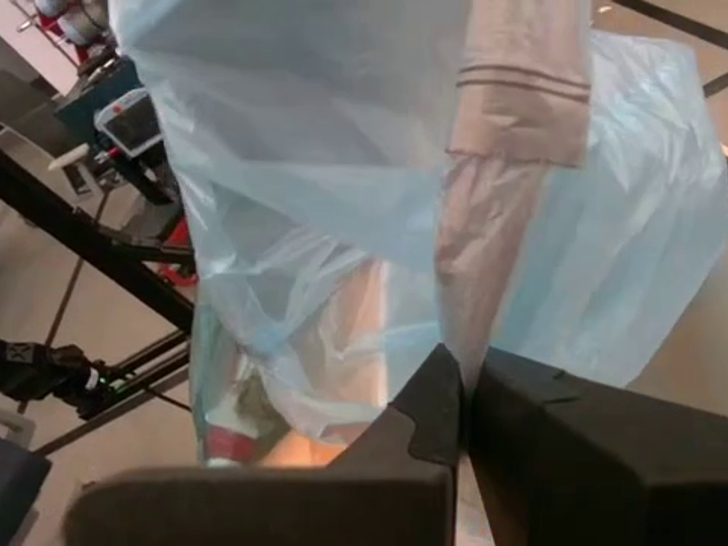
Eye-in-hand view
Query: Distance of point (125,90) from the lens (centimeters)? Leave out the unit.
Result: 234.9
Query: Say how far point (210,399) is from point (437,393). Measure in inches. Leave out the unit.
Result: 23.1
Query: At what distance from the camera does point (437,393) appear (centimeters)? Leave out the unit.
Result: 7.8
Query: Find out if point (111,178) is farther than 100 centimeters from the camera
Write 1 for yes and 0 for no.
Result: 1
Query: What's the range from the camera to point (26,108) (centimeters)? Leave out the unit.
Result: 269.4
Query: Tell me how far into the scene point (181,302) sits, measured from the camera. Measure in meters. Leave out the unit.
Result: 0.764
